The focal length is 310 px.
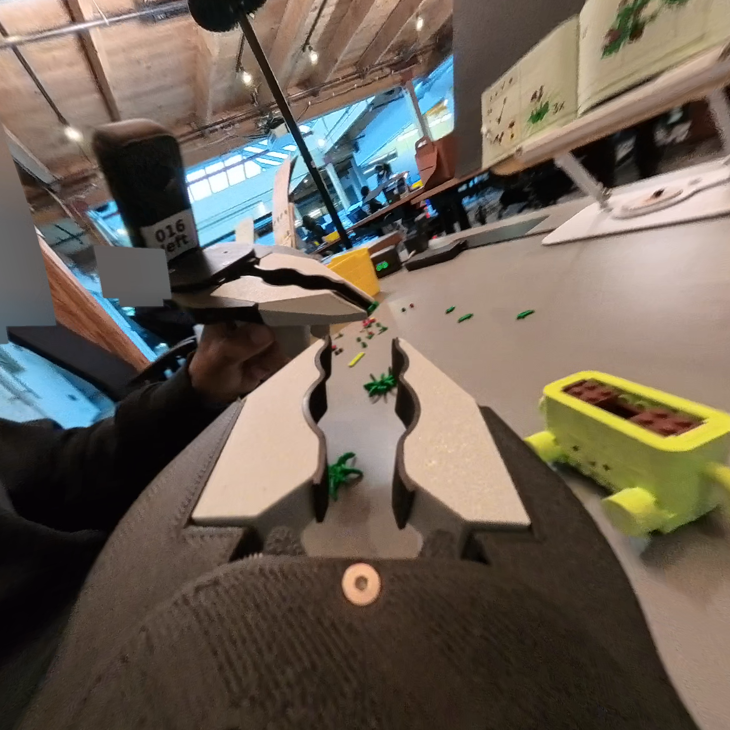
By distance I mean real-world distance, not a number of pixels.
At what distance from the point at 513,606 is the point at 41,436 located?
0.433 meters

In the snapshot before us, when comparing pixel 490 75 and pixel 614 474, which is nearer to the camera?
pixel 614 474

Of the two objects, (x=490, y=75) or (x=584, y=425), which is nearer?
(x=584, y=425)

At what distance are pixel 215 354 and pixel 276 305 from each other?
9.0 cm

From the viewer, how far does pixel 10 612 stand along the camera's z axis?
0.169m

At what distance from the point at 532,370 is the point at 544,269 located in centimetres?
22.6

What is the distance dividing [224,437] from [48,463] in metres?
0.345

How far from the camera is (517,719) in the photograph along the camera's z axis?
0.037m

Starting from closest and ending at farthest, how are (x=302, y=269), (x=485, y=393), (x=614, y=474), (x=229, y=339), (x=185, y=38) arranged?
(x=614, y=474) → (x=302, y=269) → (x=229, y=339) → (x=485, y=393) → (x=185, y=38)

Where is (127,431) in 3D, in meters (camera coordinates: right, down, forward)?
(-0.219, 0.062, 0.288)

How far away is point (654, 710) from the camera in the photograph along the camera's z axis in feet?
0.132

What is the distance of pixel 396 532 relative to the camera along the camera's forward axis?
0.189 m

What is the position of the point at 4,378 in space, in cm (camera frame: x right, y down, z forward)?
(-446.0, 18.0, 386.0)

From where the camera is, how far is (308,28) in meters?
4.691

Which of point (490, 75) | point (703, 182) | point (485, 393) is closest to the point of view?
point (485, 393)

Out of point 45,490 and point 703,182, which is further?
point 703,182

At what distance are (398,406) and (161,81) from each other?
613.0 cm

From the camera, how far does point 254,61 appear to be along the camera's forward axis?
4.787 meters

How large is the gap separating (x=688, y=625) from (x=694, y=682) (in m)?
0.016

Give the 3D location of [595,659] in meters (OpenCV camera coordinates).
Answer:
(0.031, 0.040, 0.042)

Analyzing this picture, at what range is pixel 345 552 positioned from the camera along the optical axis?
193mm

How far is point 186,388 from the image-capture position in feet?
0.878

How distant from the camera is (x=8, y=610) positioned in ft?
0.553
